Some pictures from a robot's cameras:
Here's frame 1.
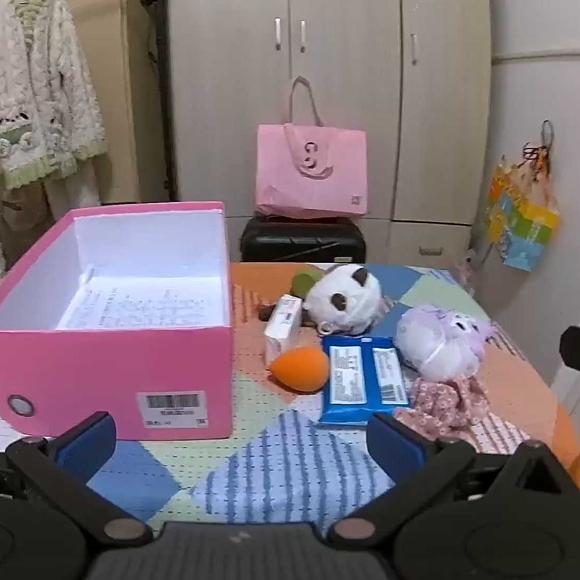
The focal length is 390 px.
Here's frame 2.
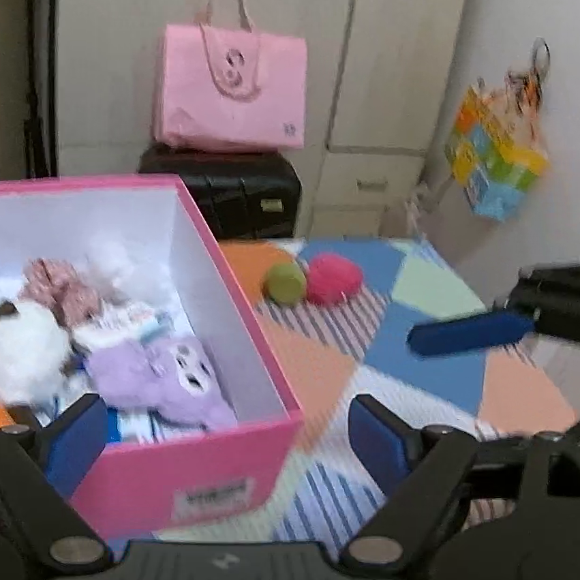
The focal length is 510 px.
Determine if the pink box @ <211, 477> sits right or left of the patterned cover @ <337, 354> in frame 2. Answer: left
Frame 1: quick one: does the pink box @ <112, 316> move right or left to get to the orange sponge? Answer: right
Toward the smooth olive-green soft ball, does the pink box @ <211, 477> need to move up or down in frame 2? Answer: up
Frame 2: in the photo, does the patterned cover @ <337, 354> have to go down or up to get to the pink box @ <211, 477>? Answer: down
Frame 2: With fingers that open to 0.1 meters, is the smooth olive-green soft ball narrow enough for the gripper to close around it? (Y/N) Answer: Y
